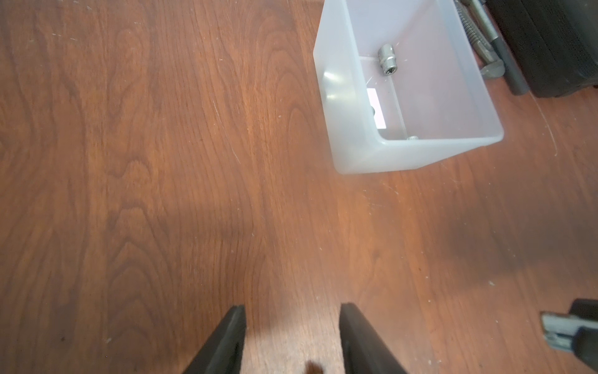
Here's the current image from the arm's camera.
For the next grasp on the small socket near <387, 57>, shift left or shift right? Going by the photo, right.
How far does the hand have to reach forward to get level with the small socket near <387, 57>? The small socket near <387, 57>: 0.20 metres.
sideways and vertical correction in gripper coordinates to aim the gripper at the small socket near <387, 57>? Go 0.10 metres right and 0.11 metres up.
